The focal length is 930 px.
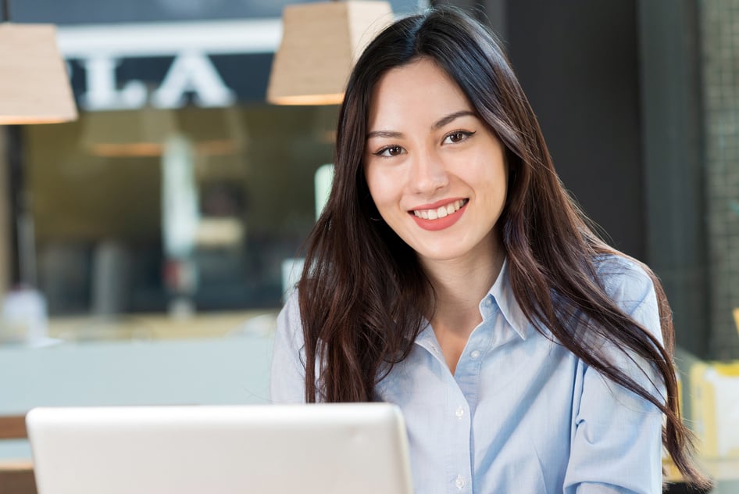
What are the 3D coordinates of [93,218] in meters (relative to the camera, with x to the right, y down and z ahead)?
(-2.52, -0.26, 8.51)

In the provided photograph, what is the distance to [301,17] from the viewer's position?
2600mm

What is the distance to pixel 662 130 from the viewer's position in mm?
2738

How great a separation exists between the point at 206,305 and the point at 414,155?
6.97 metres

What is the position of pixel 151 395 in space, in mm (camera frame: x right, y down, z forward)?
(-924, 627, 3945)

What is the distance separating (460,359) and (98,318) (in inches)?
284

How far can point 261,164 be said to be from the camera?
8.49m

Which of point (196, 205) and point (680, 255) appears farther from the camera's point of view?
point (196, 205)

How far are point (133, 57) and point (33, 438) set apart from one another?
19.1ft

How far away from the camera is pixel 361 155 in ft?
4.98

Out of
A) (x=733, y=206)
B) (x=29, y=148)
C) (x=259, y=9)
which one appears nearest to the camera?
(x=733, y=206)

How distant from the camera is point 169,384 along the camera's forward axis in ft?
13.1

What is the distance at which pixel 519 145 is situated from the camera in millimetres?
1467

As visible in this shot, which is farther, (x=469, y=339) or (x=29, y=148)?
(x=29, y=148)

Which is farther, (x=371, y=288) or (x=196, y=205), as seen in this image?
(x=196, y=205)

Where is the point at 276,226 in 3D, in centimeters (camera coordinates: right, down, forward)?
(-85, -19, 848)

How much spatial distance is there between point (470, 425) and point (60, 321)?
24.0 ft

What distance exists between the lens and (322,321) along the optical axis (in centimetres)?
161

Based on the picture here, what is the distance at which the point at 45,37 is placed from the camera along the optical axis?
8.69 ft

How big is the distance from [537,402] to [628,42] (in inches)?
65.6

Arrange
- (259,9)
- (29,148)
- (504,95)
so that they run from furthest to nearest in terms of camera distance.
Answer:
(29,148), (259,9), (504,95)

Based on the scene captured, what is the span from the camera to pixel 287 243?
8.46 metres

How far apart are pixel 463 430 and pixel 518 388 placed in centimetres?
11
